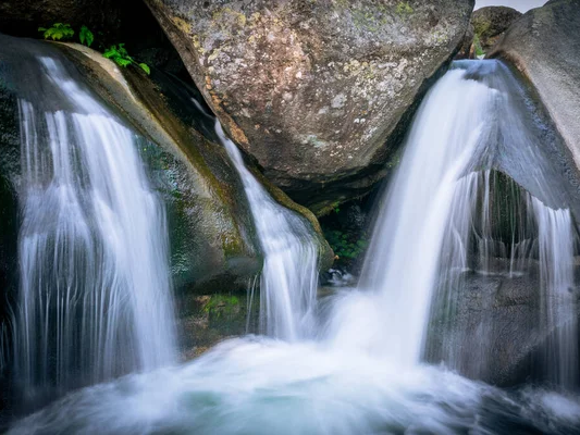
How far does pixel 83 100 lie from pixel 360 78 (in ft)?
9.09

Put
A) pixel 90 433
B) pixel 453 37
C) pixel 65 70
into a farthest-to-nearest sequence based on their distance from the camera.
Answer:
1. pixel 453 37
2. pixel 65 70
3. pixel 90 433

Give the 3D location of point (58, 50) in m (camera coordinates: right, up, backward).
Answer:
(-2.25, 1.62, -4.11)

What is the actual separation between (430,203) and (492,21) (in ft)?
33.7

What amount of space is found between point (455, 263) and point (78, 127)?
150 inches

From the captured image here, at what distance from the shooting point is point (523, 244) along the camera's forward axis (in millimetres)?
3931

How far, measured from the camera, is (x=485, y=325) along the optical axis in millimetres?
4070

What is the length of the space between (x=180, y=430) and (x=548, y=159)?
4.28 m

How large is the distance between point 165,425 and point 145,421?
0.58 feet

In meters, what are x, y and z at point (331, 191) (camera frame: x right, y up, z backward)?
(0.56, 0.34, -5.55)

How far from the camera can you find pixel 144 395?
370cm

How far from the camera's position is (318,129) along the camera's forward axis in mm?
4594

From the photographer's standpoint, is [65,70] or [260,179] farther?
[260,179]

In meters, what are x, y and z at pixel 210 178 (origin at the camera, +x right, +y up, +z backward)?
(-0.79, 0.39, -4.18)

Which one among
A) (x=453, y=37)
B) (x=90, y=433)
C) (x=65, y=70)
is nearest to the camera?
(x=90, y=433)

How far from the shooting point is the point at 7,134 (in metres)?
3.32

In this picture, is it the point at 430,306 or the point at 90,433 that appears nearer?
the point at 90,433

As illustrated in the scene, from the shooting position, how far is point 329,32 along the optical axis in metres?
4.33

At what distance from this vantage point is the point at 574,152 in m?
4.14

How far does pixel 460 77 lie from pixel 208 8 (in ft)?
10.5

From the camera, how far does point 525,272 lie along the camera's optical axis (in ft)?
13.2

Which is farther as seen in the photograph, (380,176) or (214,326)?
(380,176)

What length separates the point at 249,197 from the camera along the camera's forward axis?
467cm
